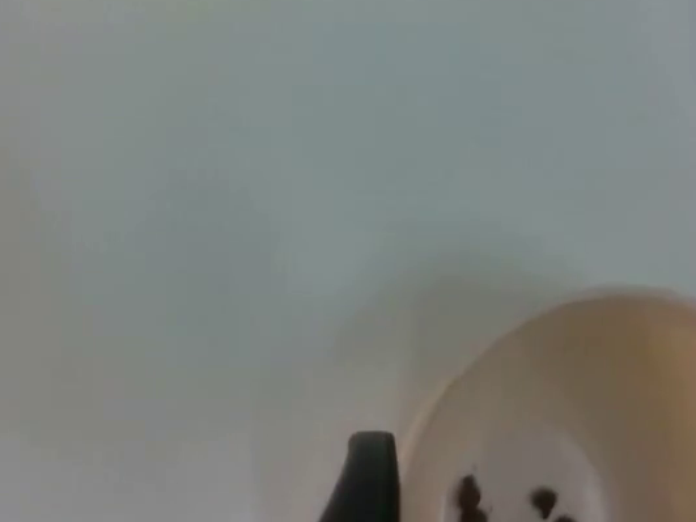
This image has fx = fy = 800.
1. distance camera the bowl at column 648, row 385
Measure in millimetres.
268 millimeters, roughly.
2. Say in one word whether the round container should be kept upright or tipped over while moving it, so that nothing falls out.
Upright
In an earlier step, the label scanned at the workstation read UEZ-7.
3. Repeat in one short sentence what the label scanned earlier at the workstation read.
The label scanned earlier read UEZ-7.
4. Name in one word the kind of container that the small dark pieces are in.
Bowl
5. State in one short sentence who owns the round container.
The photo can't show who owns the round container.
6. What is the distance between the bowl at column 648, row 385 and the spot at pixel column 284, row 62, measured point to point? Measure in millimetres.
About 167 millimeters, straight-line.
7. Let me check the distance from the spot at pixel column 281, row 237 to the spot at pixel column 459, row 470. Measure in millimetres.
About 101 millimeters.
